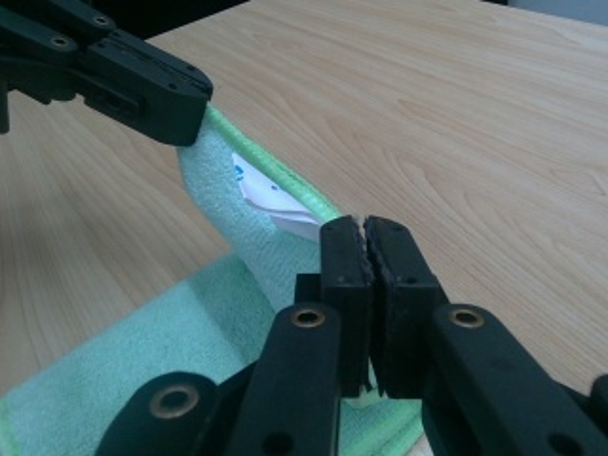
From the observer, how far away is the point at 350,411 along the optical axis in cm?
15.9

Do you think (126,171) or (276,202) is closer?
(276,202)

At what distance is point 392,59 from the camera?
0.366 m

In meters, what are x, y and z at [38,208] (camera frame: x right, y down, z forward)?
(-0.179, -0.014, 0.288)

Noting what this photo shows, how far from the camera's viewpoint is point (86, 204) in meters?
0.283

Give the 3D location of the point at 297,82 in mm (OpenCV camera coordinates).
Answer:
(-5, -127, 361)

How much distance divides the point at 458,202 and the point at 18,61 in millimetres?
207

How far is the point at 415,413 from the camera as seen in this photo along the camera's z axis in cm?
15.2

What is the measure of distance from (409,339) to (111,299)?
190mm

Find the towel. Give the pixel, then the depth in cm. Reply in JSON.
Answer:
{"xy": [219, 181], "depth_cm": 14.5}

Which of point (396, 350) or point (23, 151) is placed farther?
point (23, 151)

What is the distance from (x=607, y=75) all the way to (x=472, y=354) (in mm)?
343

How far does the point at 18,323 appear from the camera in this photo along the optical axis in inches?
8.63

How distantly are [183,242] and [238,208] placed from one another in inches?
4.66

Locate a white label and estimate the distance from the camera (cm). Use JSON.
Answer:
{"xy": [261, 200], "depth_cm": 12.8}

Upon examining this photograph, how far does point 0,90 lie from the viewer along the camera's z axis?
151 millimetres

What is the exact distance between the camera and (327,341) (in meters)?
0.063

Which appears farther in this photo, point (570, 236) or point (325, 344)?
point (570, 236)

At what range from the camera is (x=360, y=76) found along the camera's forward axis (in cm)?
35.2
